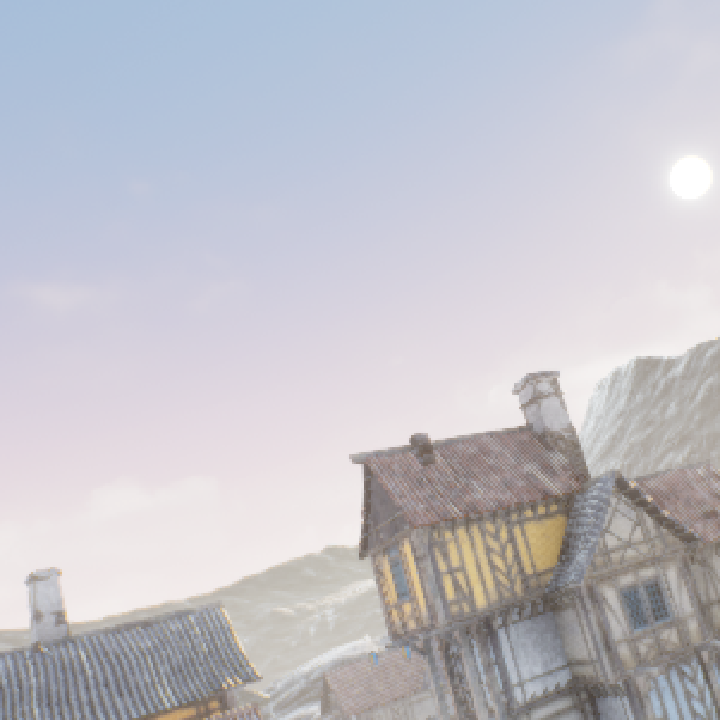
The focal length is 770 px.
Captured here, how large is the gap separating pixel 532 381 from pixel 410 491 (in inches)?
281

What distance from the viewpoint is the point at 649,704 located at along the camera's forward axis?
2093 cm

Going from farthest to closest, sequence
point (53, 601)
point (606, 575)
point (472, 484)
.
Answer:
point (53, 601), point (472, 484), point (606, 575)

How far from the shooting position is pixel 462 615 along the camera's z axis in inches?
885

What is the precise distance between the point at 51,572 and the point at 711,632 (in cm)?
2202

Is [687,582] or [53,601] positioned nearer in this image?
[687,582]

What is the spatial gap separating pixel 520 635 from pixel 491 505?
4192mm

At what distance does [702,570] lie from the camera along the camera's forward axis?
2478 cm

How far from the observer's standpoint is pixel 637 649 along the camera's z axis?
21.8m

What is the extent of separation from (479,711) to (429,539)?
535 centimetres

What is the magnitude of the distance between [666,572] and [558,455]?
5766 mm

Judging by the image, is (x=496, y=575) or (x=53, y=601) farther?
(x=53, y=601)

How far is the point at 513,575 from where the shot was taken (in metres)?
23.6

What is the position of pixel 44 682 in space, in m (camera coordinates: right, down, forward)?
(-9.36, 10.17, 25.53)

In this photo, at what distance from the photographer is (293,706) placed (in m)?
66.6

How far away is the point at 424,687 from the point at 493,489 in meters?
31.2

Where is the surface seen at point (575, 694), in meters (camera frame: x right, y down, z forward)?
(6.99, 10.89, 23.24)

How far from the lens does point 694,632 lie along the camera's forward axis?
73.9 feet

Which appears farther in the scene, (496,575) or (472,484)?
(472,484)

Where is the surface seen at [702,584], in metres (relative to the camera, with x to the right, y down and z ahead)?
(11.96, 7.99, 24.56)

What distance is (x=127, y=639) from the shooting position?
27535 millimetres

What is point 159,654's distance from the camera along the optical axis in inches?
1072

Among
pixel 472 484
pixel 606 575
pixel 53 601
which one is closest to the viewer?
pixel 606 575
